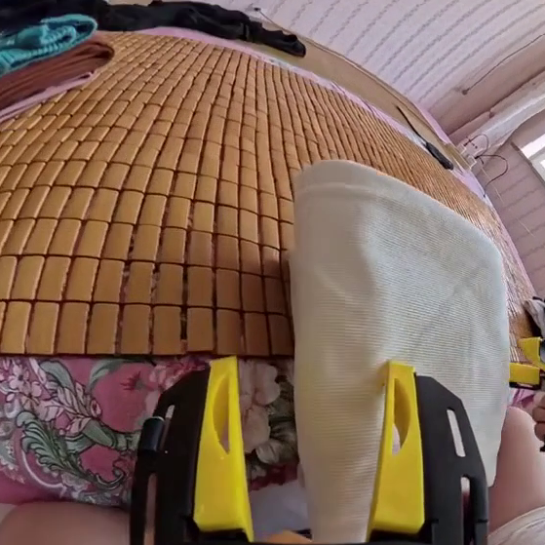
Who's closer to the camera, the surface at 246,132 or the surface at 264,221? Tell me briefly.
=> The surface at 264,221, I think.
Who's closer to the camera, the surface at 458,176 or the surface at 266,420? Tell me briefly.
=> The surface at 266,420, I think.
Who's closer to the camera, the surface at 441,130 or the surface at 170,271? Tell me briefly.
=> The surface at 170,271, I think.
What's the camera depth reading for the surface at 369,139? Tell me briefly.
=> Maybe 68.7 cm.
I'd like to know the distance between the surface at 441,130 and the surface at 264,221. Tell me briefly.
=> About 199.2 cm, straight-line.
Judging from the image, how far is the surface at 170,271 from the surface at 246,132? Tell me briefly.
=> Approximately 29.6 cm.
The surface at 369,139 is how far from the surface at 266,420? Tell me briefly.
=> 73.1 cm
